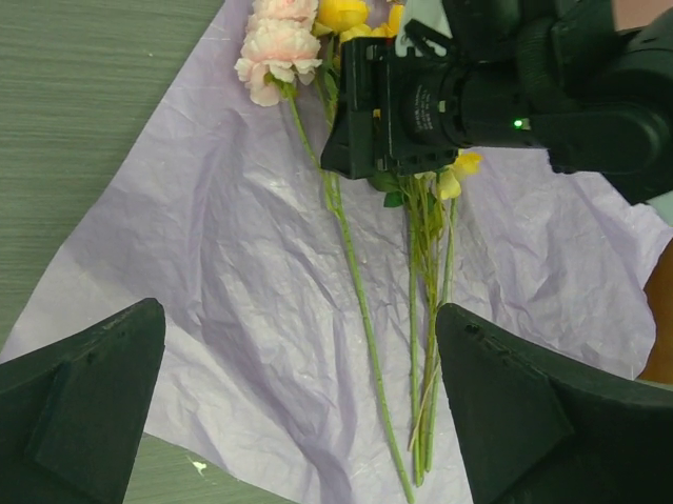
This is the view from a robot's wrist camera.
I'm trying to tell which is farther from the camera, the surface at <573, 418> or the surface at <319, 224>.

the surface at <319, 224>

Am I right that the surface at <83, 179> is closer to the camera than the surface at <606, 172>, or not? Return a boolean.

false

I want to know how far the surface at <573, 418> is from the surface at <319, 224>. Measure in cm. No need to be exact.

38 cm

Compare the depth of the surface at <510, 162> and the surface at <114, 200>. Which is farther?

the surface at <510, 162>

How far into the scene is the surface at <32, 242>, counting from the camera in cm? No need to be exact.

36 cm

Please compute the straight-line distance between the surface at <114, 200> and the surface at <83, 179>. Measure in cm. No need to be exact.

6 cm

